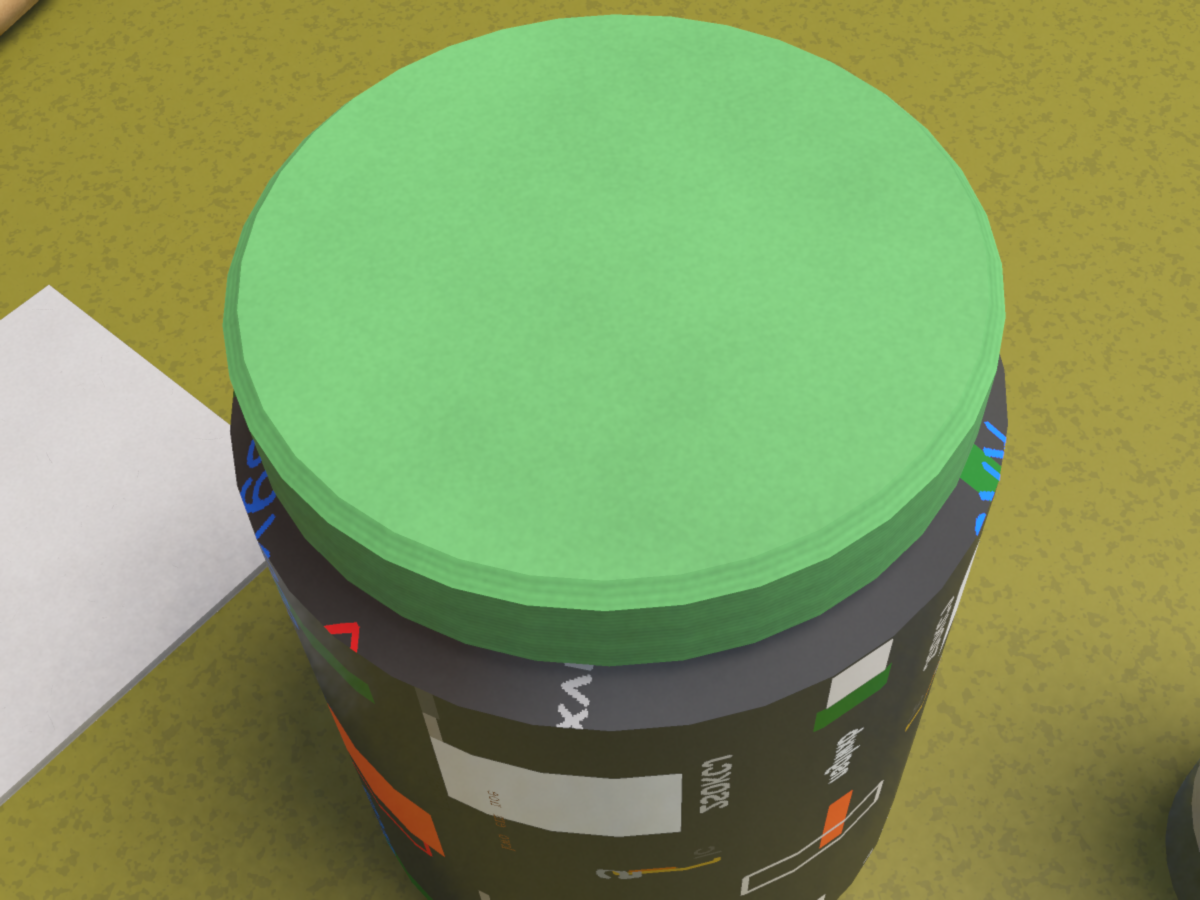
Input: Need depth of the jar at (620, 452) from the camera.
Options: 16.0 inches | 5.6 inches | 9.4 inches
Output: 5.6 inches
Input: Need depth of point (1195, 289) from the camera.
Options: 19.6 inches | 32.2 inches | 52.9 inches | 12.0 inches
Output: 12.0 inches
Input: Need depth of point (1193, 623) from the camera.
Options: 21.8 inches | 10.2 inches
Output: 10.2 inches
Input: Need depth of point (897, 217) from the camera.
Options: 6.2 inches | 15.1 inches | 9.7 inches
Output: 6.2 inches
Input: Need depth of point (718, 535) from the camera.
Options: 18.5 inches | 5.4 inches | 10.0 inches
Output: 5.4 inches
